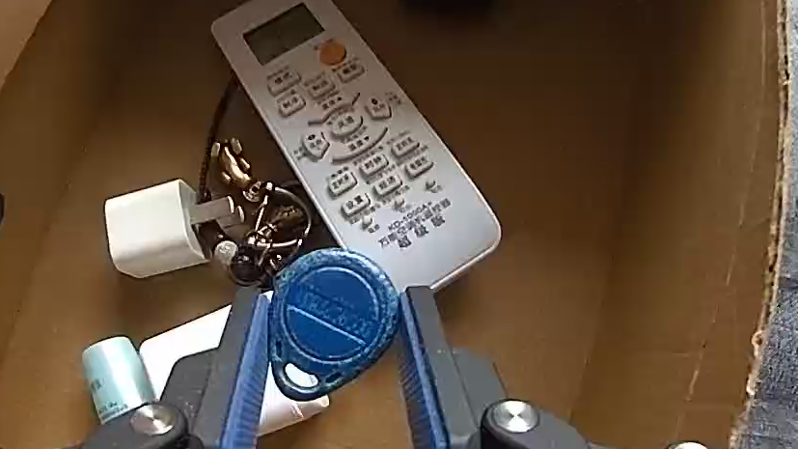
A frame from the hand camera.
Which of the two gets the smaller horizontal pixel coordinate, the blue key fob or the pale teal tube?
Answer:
the pale teal tube
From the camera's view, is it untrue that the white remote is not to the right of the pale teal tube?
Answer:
yes
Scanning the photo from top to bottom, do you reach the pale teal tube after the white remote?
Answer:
yes
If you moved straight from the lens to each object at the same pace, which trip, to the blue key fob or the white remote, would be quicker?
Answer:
the blue key fob
